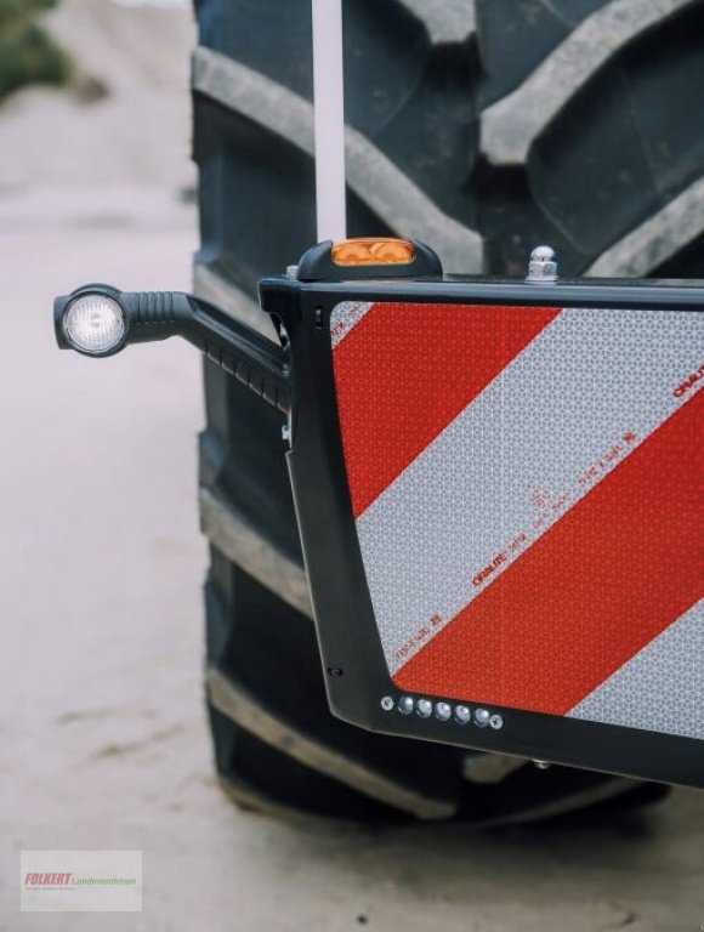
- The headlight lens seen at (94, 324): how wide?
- 0.04m.
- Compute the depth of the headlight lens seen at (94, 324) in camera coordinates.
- 1.31m.
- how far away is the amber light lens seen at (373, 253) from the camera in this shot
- 1.30m.
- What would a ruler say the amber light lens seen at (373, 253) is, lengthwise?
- 0.05m.
